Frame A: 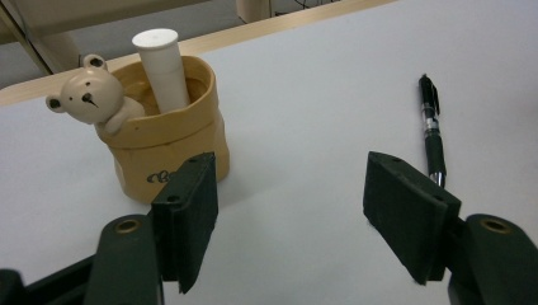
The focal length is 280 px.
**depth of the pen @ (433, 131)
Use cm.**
The depth of the pen @ (433, 131) is 22.3 centimetres.

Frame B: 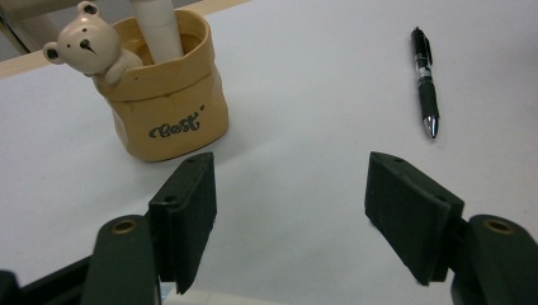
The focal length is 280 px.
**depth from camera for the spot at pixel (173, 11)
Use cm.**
By my estimate, the spot at pixel (173, 11) is 17.3 centimetres from the camera.

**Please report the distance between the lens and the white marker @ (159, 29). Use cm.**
Relative to the camera, the white marker @ (159, 29) sits at a depth of 17.1 centimetres.

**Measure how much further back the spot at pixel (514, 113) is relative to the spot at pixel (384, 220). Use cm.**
Subtracting the depth of the spot at pixel (384, 220) from that of the spot at pixel (514, 113) gives 12.1 centimetres.

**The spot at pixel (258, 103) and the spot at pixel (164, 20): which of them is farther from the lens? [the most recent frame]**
When the spot at pixel (258, 103) and the spot at pixel (164, 20) are compared by camera distance, the farther is the spot at pixel (258, 103).

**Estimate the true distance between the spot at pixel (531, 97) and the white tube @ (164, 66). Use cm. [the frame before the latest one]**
Measured point to point, the spot at pixel (531, 97) and the white tube @ (164, 66) are 32.9 centimetres apart.

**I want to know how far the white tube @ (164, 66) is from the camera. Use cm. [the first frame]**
From where the picture was taken, the white tube @ (164, 66) is about 16.7 centimetres away.

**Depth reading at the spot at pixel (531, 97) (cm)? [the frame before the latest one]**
The distance from the camera to the spot at pixel (531, 97) comes out to 26.1 centimetres.

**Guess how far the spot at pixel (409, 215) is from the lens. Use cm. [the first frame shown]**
The camera is separated from the spot at pixel (409, 215) by 7.8 centimetres.

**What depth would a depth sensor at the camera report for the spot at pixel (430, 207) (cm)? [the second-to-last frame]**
The image puts the spot at pixel (430, 207) at a depth of 7.0 centimetres.

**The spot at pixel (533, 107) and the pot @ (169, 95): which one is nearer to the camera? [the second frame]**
Comparing the spot at pixel (533, 107) with the pot @ (169, 95), the nearer to the camera is the pot @ (169, 95).

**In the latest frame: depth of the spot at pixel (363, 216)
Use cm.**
The estimated depth of the spot at pixel (363, 216) from the camera is 16.9 centimetres.

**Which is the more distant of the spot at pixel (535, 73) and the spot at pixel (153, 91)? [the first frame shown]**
Of the spot at pixel (535, 73) and the spot at pixel (153, 91), the more distant from the viewpoint is the spot at pixel (535, 73).

